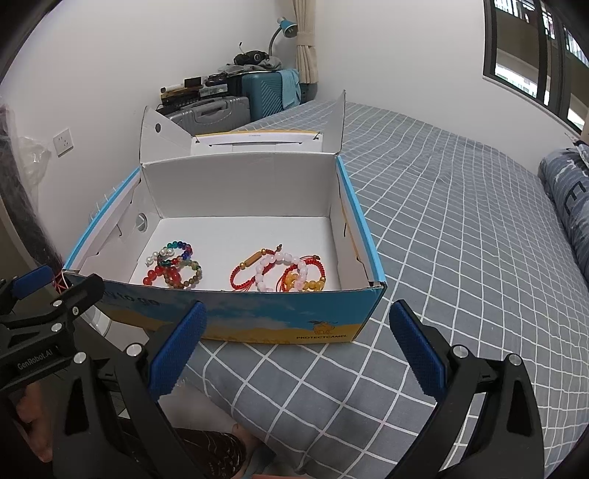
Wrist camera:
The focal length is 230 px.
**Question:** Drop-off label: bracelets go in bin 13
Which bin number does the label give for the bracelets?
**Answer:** The label says the bracelets go in bin 13.

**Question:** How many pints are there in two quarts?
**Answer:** There are four pints in two quarts.

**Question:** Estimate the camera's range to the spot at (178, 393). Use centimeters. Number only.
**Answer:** 56.2

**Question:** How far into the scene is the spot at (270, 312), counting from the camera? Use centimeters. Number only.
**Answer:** 17.4

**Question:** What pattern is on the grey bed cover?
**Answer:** Grid

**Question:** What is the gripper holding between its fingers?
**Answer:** Nothing

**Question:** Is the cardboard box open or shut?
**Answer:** It is open

